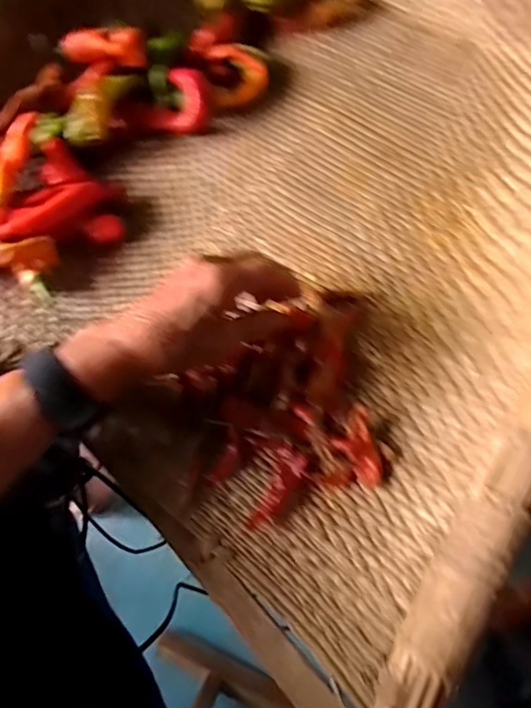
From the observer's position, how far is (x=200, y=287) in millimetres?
314

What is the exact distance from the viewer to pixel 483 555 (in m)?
0.29

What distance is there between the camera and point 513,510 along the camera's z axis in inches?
11.65

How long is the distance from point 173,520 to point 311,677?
0.429 feet

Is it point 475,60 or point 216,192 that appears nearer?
point 216,192

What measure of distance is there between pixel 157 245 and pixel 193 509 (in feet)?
0.78

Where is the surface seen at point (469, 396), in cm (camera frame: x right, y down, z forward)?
(14.8, 3.1, 36.2)

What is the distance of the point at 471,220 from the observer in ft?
1.47

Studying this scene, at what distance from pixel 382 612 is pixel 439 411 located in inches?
5.68

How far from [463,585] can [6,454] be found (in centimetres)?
27.9

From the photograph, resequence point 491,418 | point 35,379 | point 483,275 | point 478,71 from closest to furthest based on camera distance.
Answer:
1. point 35,379
2. point 491,418
3. point 483,275
4. point 478,71

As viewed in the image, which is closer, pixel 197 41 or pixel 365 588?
pixel 365 588

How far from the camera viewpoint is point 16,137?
1.409 ft

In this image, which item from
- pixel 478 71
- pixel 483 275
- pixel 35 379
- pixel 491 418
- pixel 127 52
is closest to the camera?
pixel 35 379

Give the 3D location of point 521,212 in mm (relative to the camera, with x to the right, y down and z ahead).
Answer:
(222, -122, 431)

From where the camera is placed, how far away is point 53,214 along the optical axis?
0.43 meters

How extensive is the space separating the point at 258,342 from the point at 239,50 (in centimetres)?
31.9

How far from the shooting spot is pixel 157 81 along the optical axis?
478 millimetres

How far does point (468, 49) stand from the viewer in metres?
0.53

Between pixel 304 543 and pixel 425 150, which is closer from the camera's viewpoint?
pixel 304 543

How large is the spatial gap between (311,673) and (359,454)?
14.1cm

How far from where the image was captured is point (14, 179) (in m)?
0.45

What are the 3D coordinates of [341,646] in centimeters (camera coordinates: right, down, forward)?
(4.8, 18.4, 31.3)
